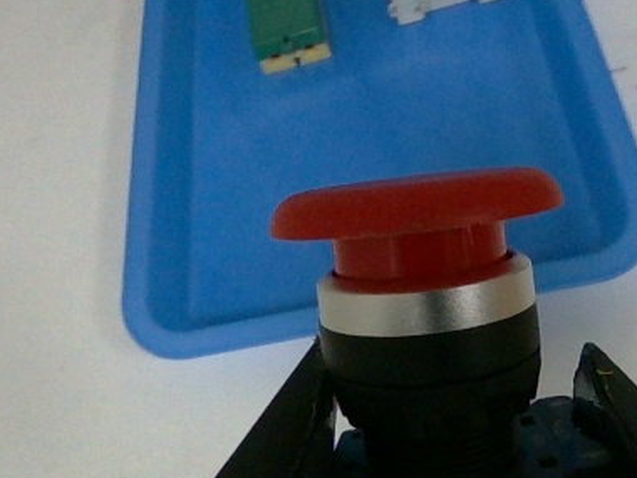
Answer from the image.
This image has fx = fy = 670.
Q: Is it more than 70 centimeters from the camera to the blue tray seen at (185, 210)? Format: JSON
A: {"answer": false}
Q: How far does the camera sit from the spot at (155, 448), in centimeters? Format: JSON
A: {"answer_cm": 34.6}
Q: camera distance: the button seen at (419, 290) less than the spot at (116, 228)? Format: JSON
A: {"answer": true}
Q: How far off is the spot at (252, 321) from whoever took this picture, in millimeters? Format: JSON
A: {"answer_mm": 329}
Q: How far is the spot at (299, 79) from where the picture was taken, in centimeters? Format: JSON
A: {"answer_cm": 41.7}
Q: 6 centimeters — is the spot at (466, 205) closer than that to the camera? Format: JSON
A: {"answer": false}
